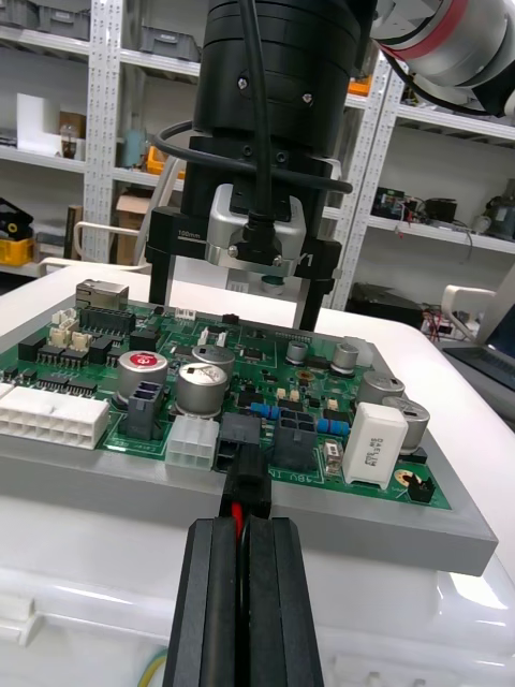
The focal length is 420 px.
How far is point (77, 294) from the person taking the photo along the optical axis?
0.239 metres

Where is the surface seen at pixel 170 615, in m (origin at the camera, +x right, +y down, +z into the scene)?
(-0.027, 0.090, 0.136)

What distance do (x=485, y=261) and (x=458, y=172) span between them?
0.629m

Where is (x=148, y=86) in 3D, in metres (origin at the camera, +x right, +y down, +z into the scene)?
(-0.643, -1.565, 2.551)

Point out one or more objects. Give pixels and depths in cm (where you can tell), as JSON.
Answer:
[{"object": "black socket", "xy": [238, 432], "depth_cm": 13.3}, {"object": "thin red-and-black wire harness", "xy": [238, 508]}, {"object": "small black plug", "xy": [240, 465], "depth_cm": 11.8}]

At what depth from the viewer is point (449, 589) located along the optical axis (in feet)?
0.454

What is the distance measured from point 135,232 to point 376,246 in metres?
1.871

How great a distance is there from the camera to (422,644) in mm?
135

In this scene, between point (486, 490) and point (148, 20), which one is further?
point (148, 20)

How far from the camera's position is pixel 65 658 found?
157mm

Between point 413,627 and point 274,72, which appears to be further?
point 274,72

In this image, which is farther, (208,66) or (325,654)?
(208,66)

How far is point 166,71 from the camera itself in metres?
2.177

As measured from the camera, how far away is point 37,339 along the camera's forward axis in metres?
0.183

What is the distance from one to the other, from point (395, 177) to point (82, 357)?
297.1 centimetres

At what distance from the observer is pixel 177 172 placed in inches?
41.73

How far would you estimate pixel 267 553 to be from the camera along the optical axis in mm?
93

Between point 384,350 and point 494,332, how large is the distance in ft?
3.841
